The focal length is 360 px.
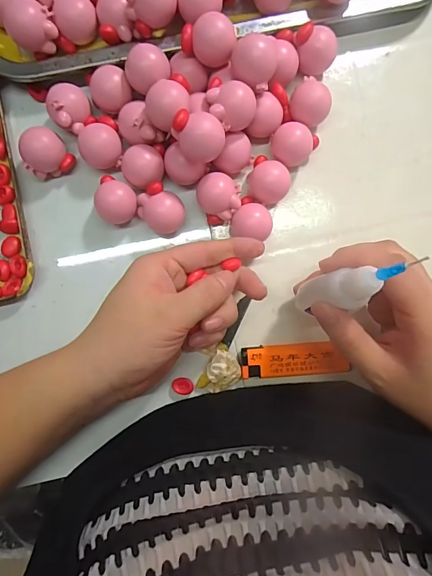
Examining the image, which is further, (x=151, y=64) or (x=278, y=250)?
(x=278, y=250)

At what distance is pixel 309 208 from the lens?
276 mm

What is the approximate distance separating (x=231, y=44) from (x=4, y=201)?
0.619 ft

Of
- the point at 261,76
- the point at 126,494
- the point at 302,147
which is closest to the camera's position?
the point at 126,494

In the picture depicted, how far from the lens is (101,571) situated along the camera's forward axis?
0.582 ft

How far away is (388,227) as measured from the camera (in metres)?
0.28

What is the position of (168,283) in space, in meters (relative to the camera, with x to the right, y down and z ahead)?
(-0.029, -0.003, 0.222)

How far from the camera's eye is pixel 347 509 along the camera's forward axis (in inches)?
7.31

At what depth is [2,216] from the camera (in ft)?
0.85

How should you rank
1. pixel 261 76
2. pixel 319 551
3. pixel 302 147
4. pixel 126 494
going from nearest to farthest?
pixel 319 551 < pixel 126 494 < pixel 261 76 < pixel 302 147

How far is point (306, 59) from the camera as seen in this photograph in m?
0.26

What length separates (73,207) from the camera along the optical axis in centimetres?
26.6

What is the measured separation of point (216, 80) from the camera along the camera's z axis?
0.23 meters

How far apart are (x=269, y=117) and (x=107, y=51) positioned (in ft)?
0.39

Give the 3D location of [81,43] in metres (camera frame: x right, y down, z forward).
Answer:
(-0.095, -0.172, 0.255)

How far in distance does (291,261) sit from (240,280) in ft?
0.20

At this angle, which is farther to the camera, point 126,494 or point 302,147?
point 302,147

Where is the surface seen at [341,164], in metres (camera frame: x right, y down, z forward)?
(0.097, -0.096, 0.279)

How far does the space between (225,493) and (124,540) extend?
0.189 feet

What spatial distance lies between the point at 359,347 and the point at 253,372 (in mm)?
82

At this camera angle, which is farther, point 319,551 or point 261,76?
point 261,76

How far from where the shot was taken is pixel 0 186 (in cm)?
25.7
